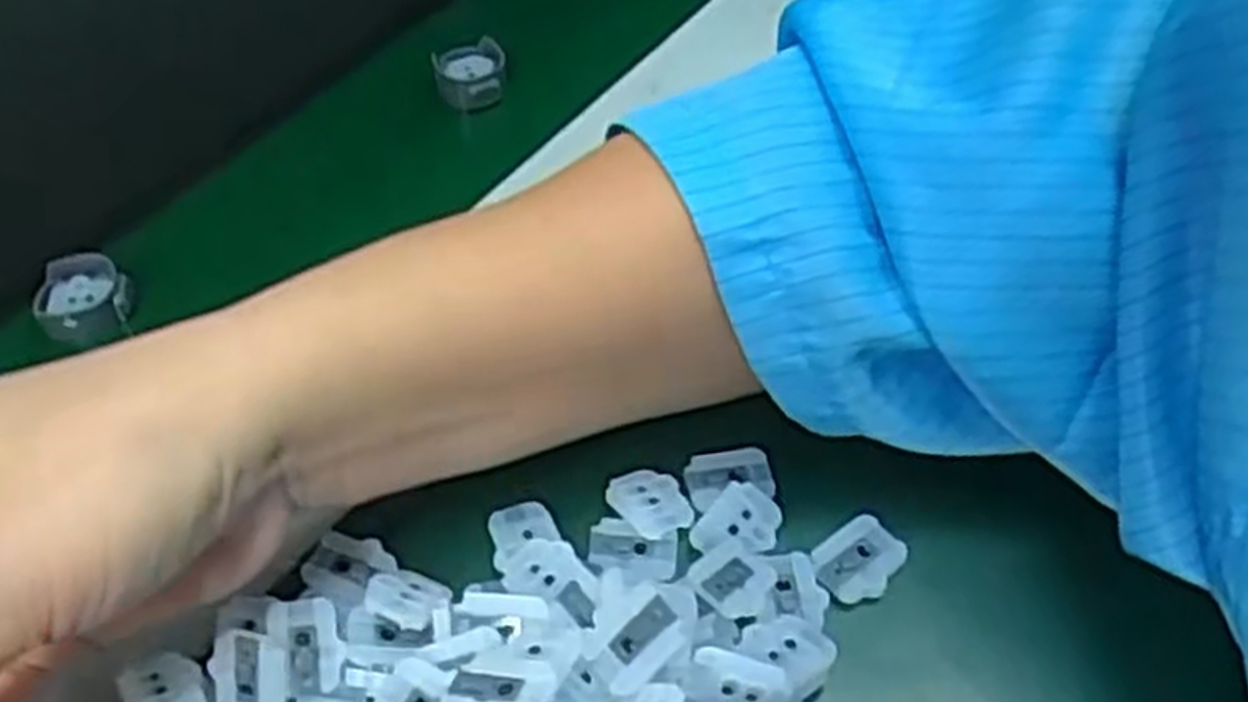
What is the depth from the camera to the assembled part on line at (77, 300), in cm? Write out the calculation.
Edges: (32, 300), (133, 300)
Real size across the view ≈ 3.2 cm
Size in pixels = 133 - 32 = 101 px
Focal length ≈ 1140 px
Depth = focal length · real size / size in pixels = 1140 · 3.2 / 101 = 36.1 cm
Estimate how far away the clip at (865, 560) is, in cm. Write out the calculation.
Edges: (828, 591), (889, 532)
Real size across the view ≈ 2.1 cm
Size in pixels = √((889 - 828)² + (591 - 532)²) = 85 px
Depth = focal length · real size / size in pixels = 1140 · 2.1 / 85 = 28.2 cm
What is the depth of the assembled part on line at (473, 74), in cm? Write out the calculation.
Edges: (435, 83), (506, 58)
Real size across the view ≈ 2.8 cm
Size in pixels = √((506 - 435)² + (83 - 58)²) = 75 px
Depth = focal length · real size / size in pixels = 1140 · 2.8 / 75 = 42.6 cm
